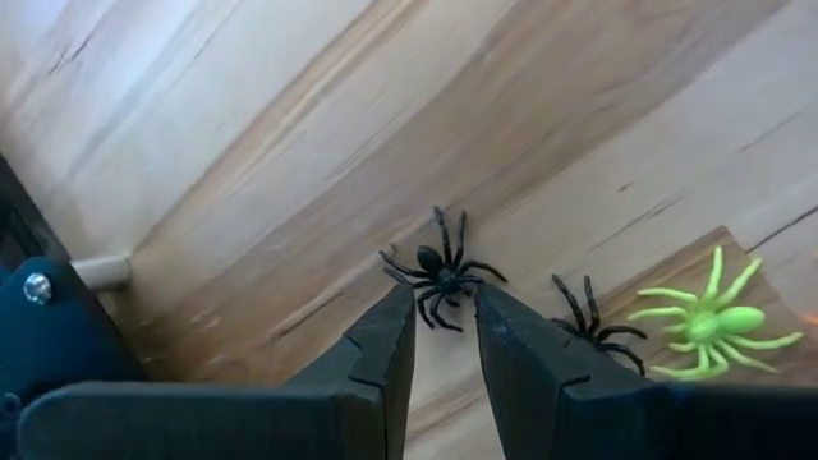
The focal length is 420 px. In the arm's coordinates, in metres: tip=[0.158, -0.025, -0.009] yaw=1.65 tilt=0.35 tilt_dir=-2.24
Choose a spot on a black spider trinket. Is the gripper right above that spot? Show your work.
Black spider trinket: pixel (440, 271)
Going straight down, the gripper lands at: (453, 300)
Error right in the image ≈ -0.003 m
Error up in the image ≈ 0.008 m
Image right, in the arm's axes = (cos(yaw), sin(yaw)) = (cos(1.65), sin(1.65)) = (-0.079, 0.997)
Image up, in the arm's axes = (-sin(yaw), cos(yaw)) = (-0.997, -0.079)
Move = error right × image right + error up × image up = -0.003 × (-0.079, 0.997) + 0.008 × (-0.997, -0.079) = (-0.008, -0.004) m
New position = tip + move = (0.158, -0.025) + (-0.008, -0.004) = (0.150, -0.029) m
Distance to move = √((-0.008)² + (-0.004)²) = 0.009 m
Lined up (within 0.02 m)? 0.009 < 0.02, so yes
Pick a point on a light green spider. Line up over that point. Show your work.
Light green spider: pixel (709, 318)
Going straight down, the gripper lands at: (453, 300)
Error right in the image ≈ 0.062 m
Error up in the image ≈ 0.000 m
Image right, in the arm's axes = (cos(yaw), sin(yaw)) = (cos(1.65), sin(1.65)) = (-0.079, 0.997)
Image up, in the arm's axes = (-sin(yaw), cos(yaw)) = (-0.997, -0.079)
Move = error right × image right + error up × image up = 0.062 × (-0.079, 0.997) + 0.000 × (-0.997, -0.079) = (-0.005, 0.062) m
New position = tip + move = (0.158, -0.025) + (-0.005, 0.062) = (0.153, 0.037) m
Distance to move = √((-0.005)² + 0.062²) = 0.062 m
Lined up before moving (within 0.02 m)? 0.062 ≥ 0.02, so no
